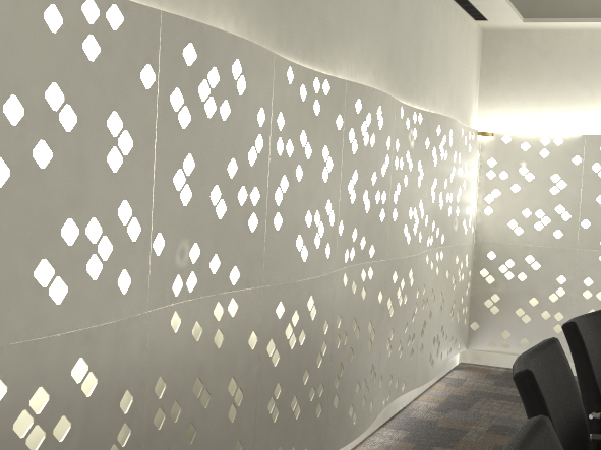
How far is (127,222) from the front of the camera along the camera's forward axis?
1.88m

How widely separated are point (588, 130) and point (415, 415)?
6.86ft

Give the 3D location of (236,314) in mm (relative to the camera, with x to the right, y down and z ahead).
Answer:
(-171, 240, 2423)

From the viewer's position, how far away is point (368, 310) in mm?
3494

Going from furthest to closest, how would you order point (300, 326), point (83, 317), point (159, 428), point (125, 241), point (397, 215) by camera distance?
point (397, 215), point (300, 326), point (159, 428), point (125, 241), point (83, 317)

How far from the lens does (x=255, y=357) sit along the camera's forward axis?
8.30 feet

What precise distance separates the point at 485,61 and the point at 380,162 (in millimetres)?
2201

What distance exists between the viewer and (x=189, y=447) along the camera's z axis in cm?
220

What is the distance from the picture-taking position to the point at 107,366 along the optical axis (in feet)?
6.02

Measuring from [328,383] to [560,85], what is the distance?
9.47 ft

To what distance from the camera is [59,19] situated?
1.74m

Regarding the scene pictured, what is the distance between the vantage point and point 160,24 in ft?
6.41

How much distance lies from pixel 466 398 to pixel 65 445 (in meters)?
3.11

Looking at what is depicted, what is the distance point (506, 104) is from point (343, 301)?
102 inches

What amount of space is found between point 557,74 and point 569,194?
28.5 inches

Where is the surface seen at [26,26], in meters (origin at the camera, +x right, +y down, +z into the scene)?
(-0.47, -0.34, 1.58)

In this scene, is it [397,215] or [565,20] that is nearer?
[397,215]

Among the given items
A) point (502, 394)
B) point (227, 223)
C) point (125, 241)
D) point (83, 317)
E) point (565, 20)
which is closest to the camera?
point (83, 317)

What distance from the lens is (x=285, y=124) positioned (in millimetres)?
2619

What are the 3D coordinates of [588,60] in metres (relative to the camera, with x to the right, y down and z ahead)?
(1.67, -0.95, 5.15)

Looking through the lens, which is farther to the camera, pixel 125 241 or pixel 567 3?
pixel 567 3

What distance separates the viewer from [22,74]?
1576mm

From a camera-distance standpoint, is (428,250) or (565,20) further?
(565,20)
